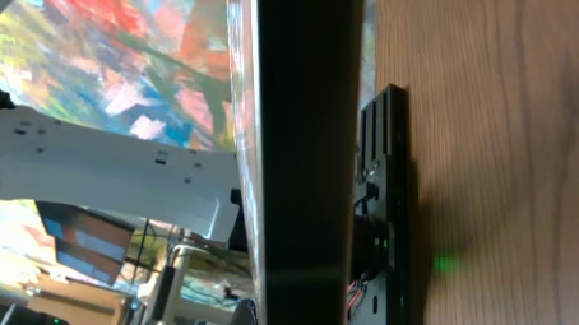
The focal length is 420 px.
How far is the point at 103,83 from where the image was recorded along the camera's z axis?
3.708ft

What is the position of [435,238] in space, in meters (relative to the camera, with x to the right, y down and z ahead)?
(0.126, 0.067, 0.366)

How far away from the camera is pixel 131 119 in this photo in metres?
1.244

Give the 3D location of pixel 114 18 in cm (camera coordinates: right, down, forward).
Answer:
(-41.0, -33.6, 95.0)

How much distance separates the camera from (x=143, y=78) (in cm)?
109.9

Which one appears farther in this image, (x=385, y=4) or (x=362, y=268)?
(x=385, y=4)

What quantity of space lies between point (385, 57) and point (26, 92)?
3.663 feet

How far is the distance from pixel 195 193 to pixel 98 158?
0.077 m

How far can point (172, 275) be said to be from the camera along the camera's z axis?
1552mm

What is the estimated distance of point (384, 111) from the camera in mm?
488

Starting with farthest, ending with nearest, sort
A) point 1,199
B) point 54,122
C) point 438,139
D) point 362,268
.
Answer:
point 438,139
point 362,268
point 54,122
point 1,199

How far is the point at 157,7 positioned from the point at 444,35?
67.3 cm

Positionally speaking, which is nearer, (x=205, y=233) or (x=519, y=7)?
(x=205, y=233)

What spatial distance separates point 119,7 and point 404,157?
30.61 inches

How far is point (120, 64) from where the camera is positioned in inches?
41.92

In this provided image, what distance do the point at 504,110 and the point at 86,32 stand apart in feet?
3.186

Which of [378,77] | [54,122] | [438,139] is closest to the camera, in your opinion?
[54,122]

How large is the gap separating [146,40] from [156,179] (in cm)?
78.5

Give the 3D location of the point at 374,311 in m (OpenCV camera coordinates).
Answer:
(0.073, 0.129, 0.359)

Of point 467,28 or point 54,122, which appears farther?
point 467,28

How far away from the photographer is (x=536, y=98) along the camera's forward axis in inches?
12.66

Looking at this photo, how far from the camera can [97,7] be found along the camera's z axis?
0.930m

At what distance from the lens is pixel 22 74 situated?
1.135 metres
